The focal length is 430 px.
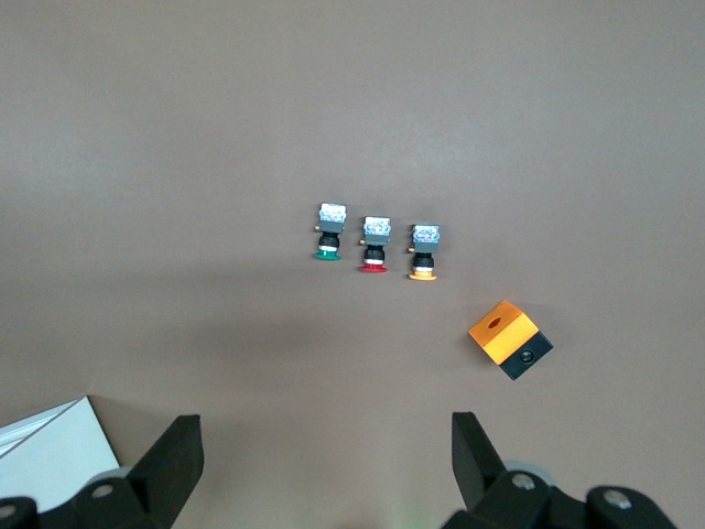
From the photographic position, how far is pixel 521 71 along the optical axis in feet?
1.890

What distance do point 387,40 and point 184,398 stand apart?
0.596 m

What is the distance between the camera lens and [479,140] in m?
0.593

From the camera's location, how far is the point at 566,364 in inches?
25.45

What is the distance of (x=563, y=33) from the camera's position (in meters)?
0.568

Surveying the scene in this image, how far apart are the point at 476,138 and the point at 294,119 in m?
0.253

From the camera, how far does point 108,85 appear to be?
57.9 centimetres

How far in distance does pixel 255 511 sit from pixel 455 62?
744 mm

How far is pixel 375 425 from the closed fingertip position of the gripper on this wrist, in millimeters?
534

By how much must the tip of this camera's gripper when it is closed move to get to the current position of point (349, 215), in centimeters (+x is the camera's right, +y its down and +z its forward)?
(0.3, -13.2, 44.6)

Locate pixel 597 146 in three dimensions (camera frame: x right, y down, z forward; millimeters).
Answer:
(340, -169, 593)

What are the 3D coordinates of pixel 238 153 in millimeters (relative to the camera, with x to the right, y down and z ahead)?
(-163, -157, 594)

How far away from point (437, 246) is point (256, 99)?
320 mm

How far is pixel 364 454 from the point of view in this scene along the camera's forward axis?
2.193 ft

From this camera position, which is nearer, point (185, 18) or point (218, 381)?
point (185, 18)

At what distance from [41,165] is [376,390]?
582 mm

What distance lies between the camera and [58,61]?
57.3 cm

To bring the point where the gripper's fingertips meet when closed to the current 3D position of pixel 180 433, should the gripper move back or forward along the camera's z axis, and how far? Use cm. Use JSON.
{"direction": "back", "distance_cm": 2.5}

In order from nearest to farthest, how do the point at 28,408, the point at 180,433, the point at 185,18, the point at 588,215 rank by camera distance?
the point at 180,433 < the point at 185,18 < the point at 588,215 < the point at 28,408

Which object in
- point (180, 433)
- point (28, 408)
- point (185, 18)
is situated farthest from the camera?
point (28, 408)

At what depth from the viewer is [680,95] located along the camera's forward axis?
1.906ft

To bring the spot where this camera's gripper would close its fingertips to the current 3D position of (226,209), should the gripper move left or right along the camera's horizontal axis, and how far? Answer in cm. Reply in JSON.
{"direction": "left", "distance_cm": 17.2}

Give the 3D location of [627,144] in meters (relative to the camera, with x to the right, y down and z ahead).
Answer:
(0.382, -0.170, 0.592)

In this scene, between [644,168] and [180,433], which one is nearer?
[180,433]

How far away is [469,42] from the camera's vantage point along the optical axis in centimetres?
57.0

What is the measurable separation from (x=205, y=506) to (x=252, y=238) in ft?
1.450

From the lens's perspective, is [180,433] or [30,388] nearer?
[180,433]
